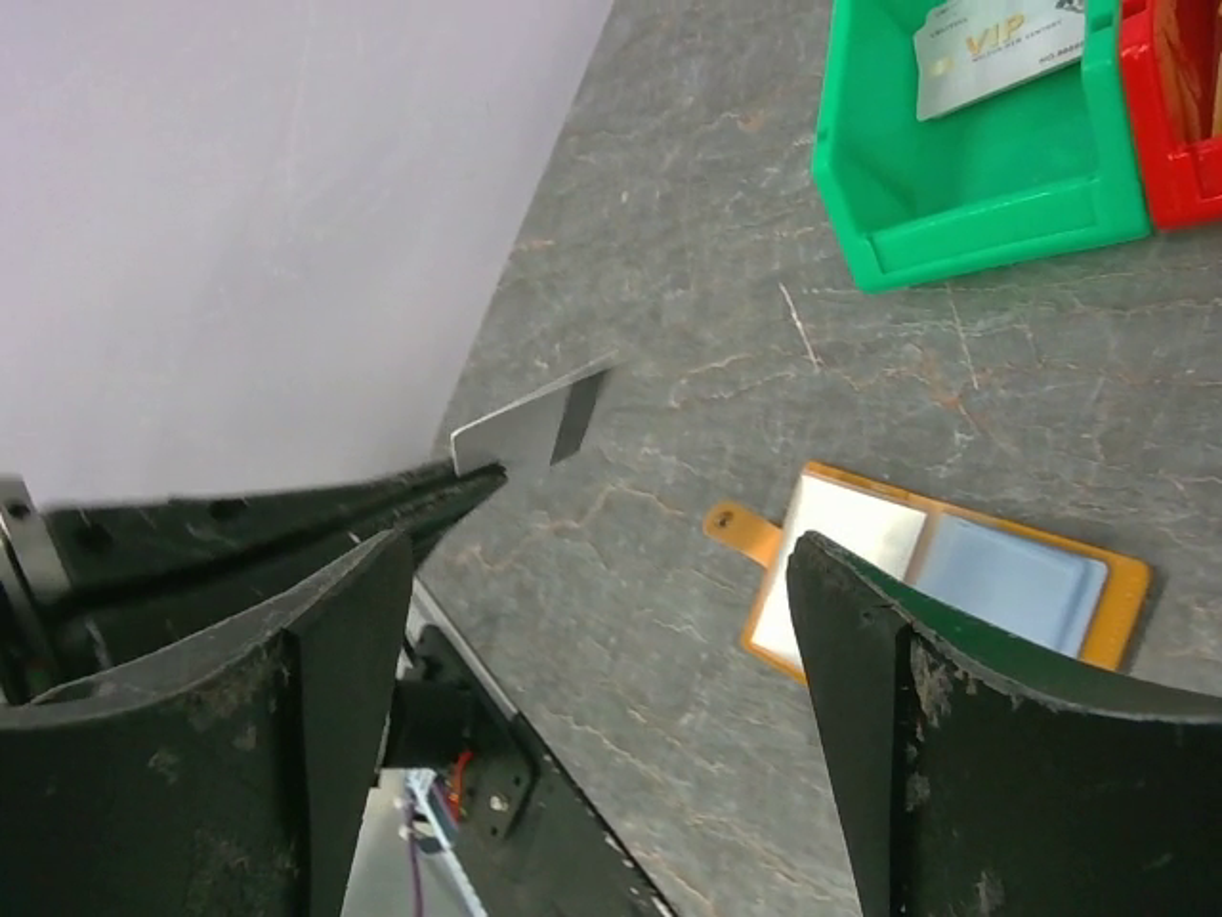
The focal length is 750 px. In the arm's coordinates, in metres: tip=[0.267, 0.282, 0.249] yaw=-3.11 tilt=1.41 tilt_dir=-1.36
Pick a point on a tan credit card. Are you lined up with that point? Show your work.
Tan credit card: at (978, 48)
Going straight down, the gripper lands at: (1043, 673)
Gap right in the image ≈ 0.053 m, after correcting for the viewing angle (in raw pixels, the point is left of the landing spot)
Gap up in the image ≈ 0.282 m
Image right, in the arm's axes = (cos(yaw), sin(yaw)) = (cos(-3.11), sin(-3.11)) = (-1.000, -0.032)
Image up, in the arm's axes = (-sin(yaw), cos(yaw)) = (0.032, -1.000)
Move = gap right * image right + gap up * image up = 0.053 * (-1.000, -0.032) + 0.282 * (0.032, -1.000) = (-0.044, -0.284) m
Goal = tip + move = (0.267, 0.282) + (-0.044, -0.284) = (0.223, -0.002) m
Length of the move = sqrt((-0.044)^2 + (-0.284)^2) = 0.287 m
Lined up (within 0.02 m)? 0.287 >= 0.02, so no
